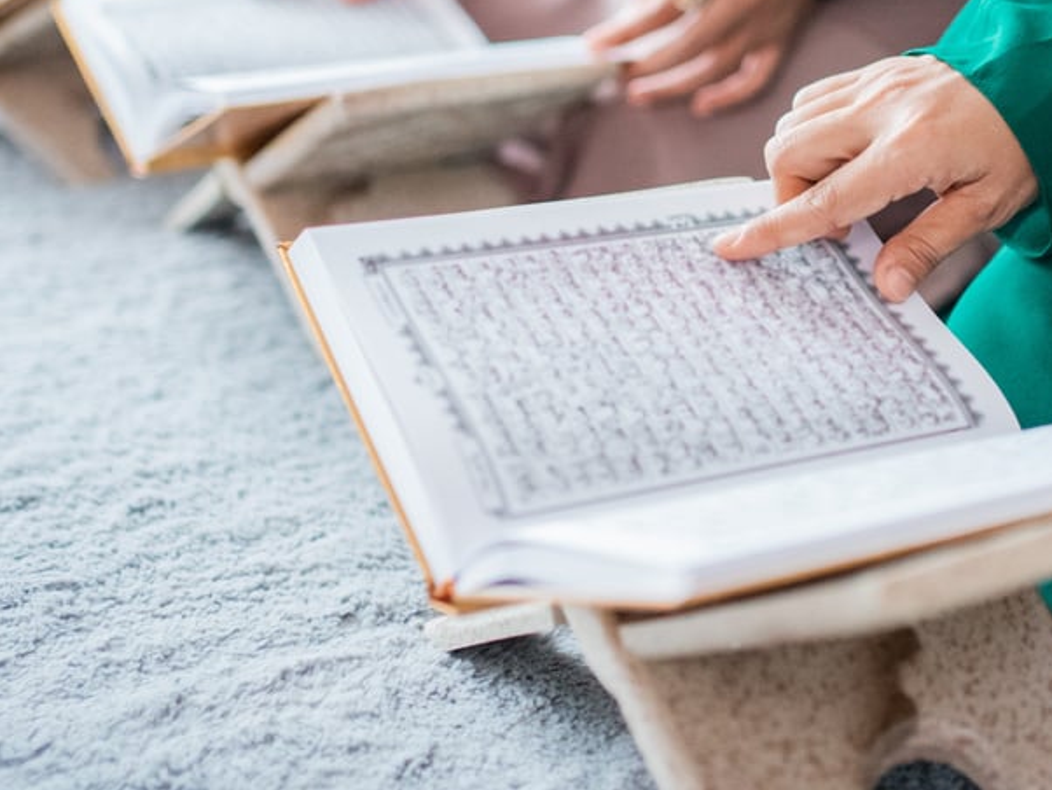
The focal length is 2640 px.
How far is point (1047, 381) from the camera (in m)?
1.051
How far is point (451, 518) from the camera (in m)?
0.866
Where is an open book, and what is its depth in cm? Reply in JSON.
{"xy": [689, 402], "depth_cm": 93.6}
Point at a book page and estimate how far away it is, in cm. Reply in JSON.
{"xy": [872, 509], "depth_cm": 82.9}
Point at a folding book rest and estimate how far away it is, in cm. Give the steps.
Location: (380, 156)
Edge pixels: (166, 219), (602, 77)
Size in pixels = sqrt((602 - 166)**2 + (219 - 77)**2) = 459 px
Actual size ~ 23.1 cm
Distance = focal length * actual size / size in pixels = 2640 * 23.1 / 459 = 132.9 cm
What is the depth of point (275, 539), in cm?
119.5
